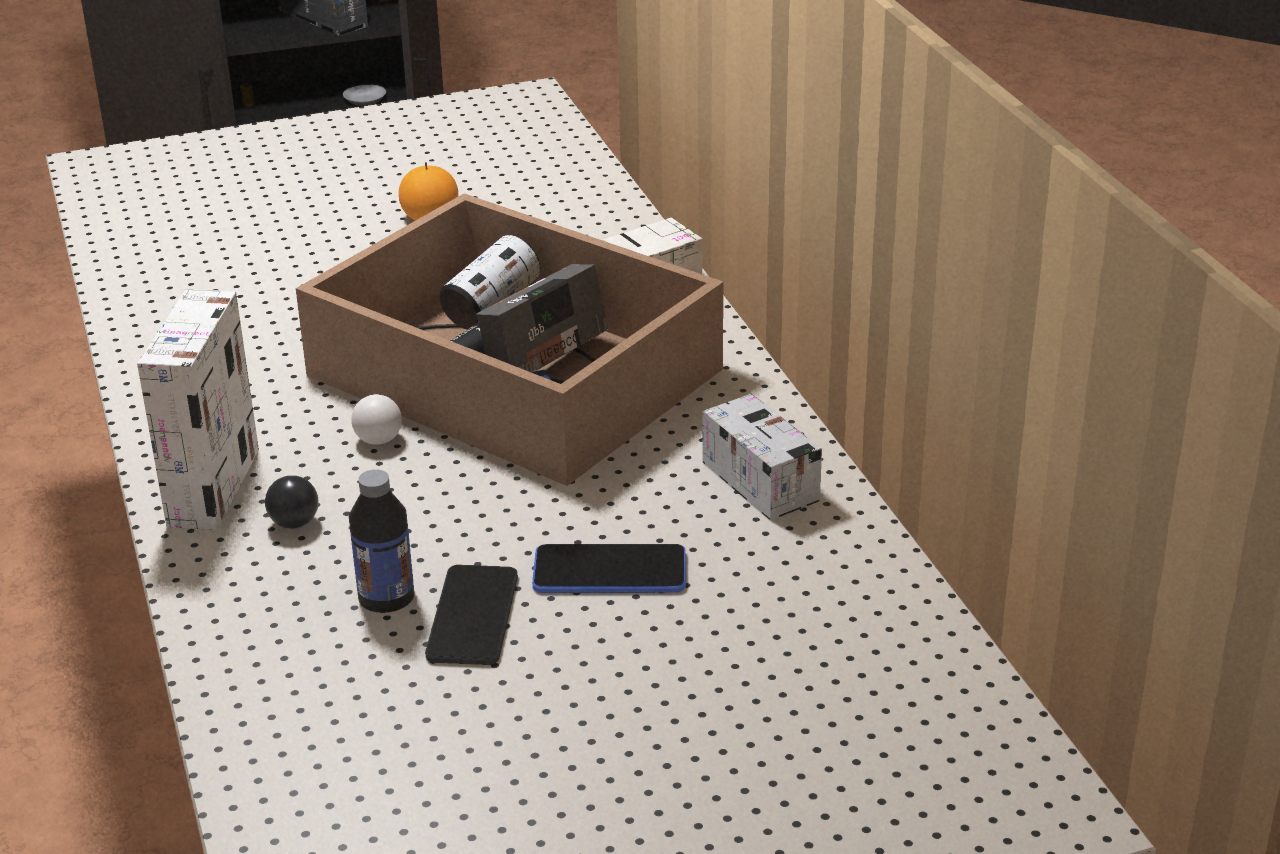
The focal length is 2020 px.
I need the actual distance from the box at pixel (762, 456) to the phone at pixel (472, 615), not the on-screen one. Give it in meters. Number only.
0.36
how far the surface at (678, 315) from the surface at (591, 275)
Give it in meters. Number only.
0.17
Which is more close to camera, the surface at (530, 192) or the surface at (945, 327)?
surface at (945, 327)
